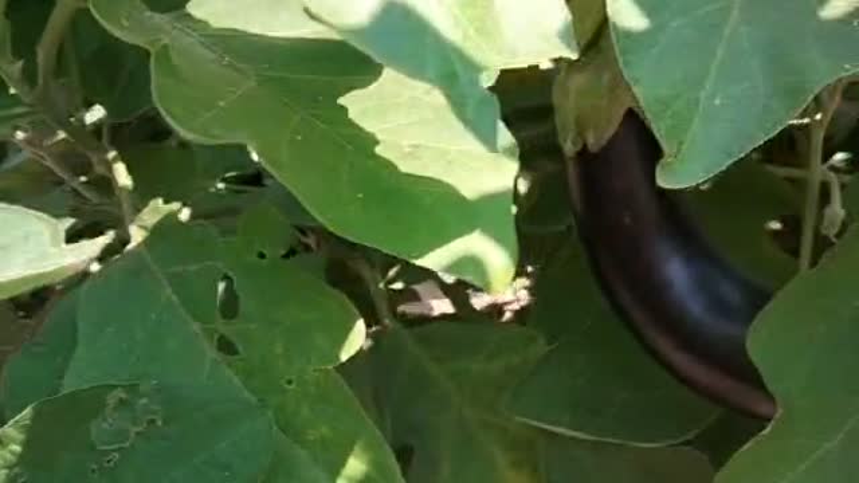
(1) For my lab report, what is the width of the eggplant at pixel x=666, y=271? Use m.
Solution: Around 0.06 meters
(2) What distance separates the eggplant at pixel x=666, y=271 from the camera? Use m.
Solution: Around 1.44 meters
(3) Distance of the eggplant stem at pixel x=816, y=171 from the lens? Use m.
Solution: Around 1.49 meters
